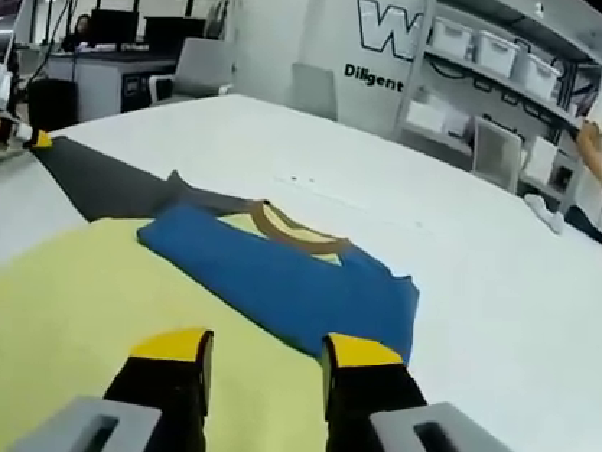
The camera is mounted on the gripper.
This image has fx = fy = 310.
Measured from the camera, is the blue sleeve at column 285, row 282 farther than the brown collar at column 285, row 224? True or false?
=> false
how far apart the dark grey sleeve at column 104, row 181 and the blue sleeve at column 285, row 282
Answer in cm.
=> 28.5 centimetres
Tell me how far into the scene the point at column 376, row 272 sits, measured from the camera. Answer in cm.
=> 33.6 centimetres
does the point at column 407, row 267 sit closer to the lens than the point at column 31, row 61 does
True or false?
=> true
